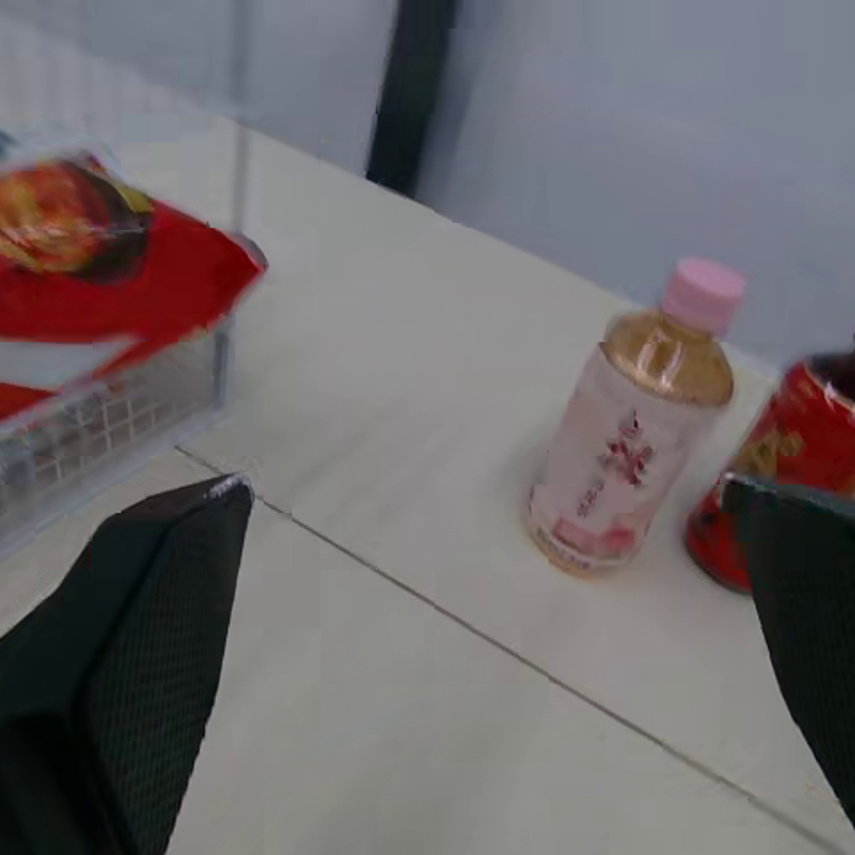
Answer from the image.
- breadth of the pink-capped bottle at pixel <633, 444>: 5.8 cm
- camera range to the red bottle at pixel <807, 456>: 31.0 cm
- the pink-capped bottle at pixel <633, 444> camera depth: 29.4 cm
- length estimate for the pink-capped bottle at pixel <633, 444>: 16.1 cm
